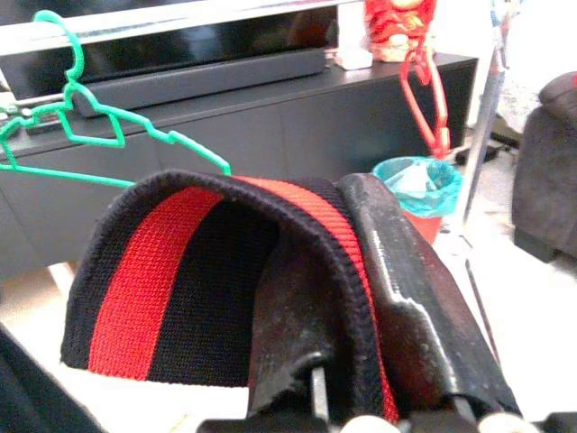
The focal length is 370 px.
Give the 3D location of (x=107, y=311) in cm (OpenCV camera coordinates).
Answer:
(-3.7, 2.1, 7.5)

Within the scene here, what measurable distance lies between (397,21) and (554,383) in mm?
1153

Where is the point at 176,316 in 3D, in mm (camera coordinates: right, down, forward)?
(-26, 24, 83)

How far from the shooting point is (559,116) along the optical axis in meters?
0.93

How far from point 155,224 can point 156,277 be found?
0.01m

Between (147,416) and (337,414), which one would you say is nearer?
(337,414)

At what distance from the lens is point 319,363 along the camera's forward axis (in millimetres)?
71

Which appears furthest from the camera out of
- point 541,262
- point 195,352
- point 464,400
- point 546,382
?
point 541,262

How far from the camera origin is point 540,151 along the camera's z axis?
1.02m

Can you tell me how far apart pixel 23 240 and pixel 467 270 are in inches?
42.02

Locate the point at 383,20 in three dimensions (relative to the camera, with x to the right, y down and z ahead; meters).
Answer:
(0.323, -0.654, 1.257)

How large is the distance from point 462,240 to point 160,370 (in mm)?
816

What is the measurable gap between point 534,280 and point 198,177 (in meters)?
1.28

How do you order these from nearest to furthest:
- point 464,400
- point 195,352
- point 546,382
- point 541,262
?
1. point 464,400
2. point 195,352
3. point 546,382
4. point 541,262

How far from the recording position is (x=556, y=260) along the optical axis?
1.13 meters

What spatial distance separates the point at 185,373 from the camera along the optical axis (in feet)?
0.28

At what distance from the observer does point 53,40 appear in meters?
0.33

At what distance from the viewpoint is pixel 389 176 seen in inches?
47.53

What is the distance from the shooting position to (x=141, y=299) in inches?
3.06

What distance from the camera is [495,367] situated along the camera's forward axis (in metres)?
0.07

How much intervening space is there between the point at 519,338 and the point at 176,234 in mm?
1094

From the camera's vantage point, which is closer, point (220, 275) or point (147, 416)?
point (220, 275)

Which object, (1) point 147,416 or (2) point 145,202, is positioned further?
(1) point 147,416
